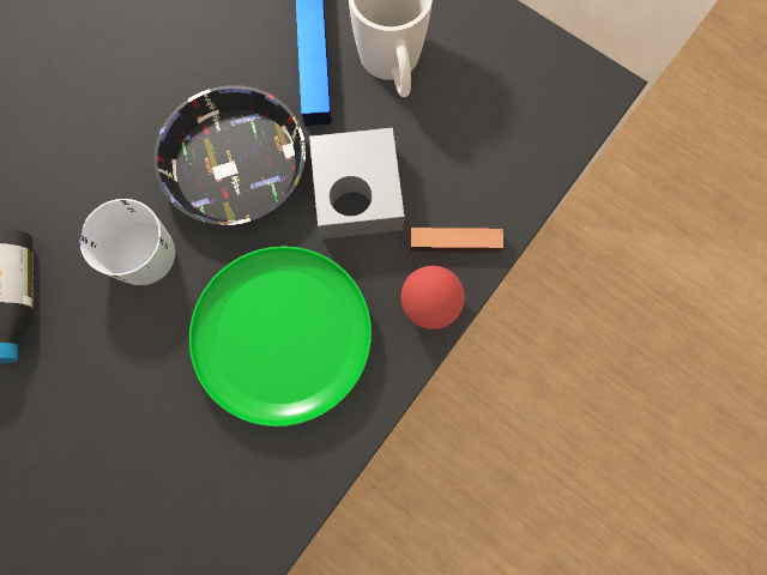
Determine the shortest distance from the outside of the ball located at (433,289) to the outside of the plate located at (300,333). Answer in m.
0.031m.
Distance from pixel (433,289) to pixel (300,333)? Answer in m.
0.133m.
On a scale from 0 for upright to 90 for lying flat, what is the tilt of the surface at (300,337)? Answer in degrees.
90 deg.
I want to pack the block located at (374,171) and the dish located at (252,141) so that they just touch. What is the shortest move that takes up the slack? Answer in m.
0.005m.
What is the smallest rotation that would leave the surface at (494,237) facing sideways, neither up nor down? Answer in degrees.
90 deg.
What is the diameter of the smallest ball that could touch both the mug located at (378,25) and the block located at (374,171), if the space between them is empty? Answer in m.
0.034m.
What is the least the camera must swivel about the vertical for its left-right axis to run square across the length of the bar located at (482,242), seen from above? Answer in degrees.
90 deg.
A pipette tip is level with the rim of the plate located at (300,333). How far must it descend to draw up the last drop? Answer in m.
0.015m.
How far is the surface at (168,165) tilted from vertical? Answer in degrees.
23 deg.
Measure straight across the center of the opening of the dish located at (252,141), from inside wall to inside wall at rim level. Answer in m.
0.137m.
